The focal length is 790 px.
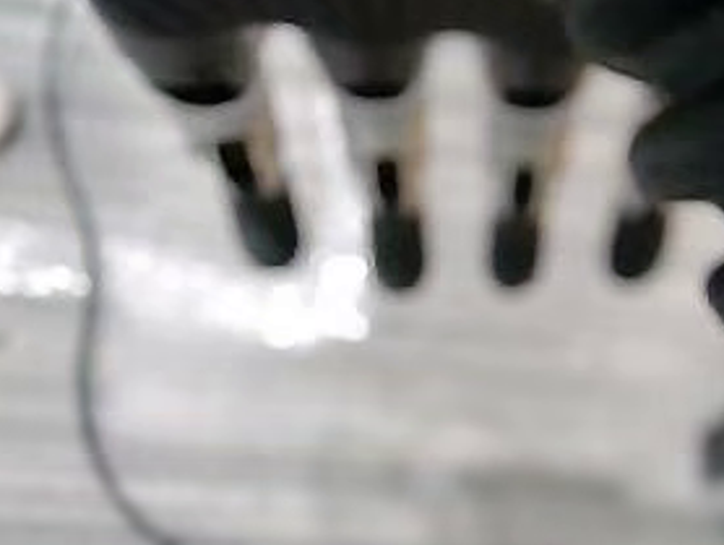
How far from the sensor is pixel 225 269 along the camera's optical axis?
2.088 feet

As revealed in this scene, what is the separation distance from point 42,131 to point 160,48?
62.4 centimetres

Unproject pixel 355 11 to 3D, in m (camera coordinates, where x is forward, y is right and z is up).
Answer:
(0.102, 0.000, 0.030)

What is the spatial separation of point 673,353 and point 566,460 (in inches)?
5.11

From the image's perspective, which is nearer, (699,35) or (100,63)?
(699,35)

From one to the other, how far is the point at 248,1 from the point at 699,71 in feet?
0.18

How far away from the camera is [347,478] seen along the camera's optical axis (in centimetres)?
56.2

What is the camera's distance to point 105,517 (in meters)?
0.54

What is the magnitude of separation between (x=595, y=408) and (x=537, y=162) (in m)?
0.49

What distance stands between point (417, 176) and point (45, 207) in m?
0.56

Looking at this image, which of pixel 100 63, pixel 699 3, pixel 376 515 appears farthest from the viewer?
pixel 100 63

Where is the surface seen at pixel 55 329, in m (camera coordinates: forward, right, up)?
(0.602, -0.224, -0.045)

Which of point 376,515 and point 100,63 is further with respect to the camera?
point 100,63

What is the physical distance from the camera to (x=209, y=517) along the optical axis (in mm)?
543

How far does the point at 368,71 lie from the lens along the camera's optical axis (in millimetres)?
113

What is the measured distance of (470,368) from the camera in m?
0.61

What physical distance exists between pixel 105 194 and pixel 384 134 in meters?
0.56

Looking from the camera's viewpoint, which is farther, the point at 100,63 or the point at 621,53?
the point at 100,63

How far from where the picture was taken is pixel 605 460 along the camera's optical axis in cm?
57.5

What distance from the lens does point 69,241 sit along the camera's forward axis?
640 mm

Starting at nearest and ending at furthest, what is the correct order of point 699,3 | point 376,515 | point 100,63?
point 699,3, point 376,515, point 100,63

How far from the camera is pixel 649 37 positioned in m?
0.07

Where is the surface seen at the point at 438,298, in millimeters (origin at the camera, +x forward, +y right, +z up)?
(633, 62, -21)
